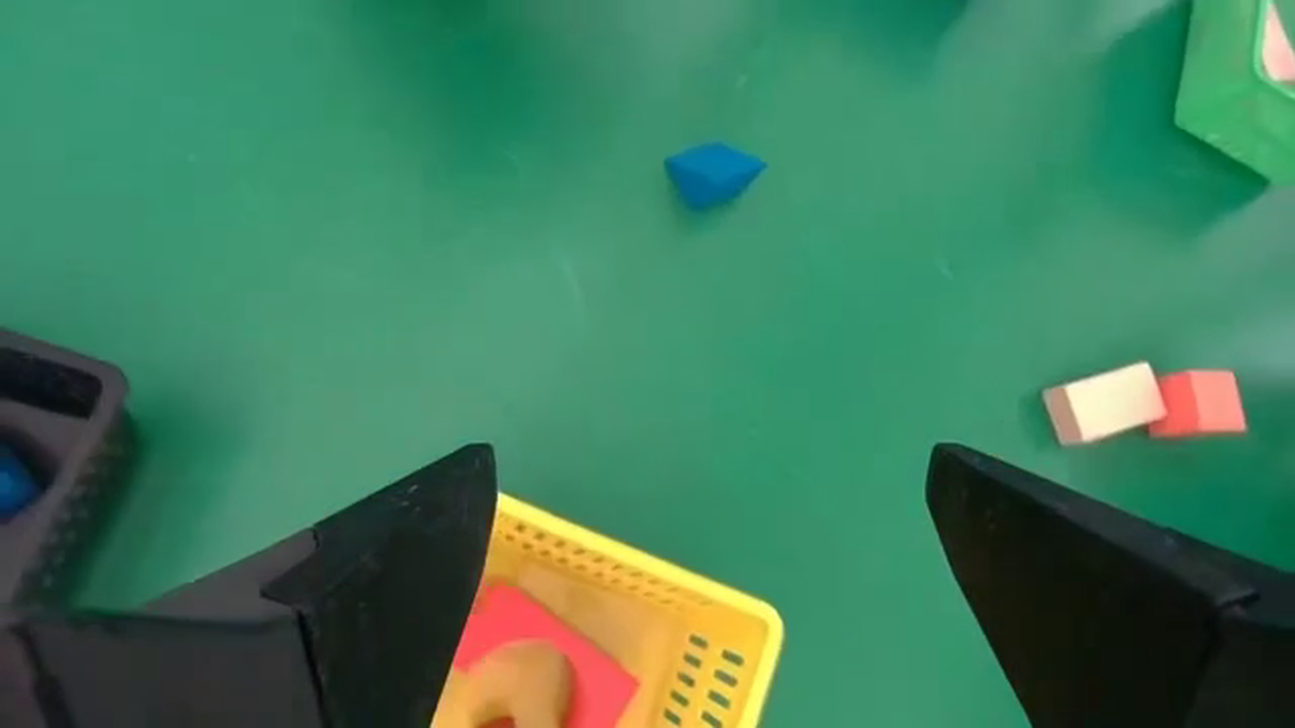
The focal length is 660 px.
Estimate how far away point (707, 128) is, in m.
0.311
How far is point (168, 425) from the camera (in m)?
0.219
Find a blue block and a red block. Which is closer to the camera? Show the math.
Blue block: pixel (713, 170), depth ~ 28.6 cm
Red block: pixel (1202, 395), depth ~ 32.5 cm
Comparison: 28.6 < 32.5
Closer to the camera: blue block
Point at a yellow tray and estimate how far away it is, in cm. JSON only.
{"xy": [684, 629], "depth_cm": 24.7}
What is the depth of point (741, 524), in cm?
27.1
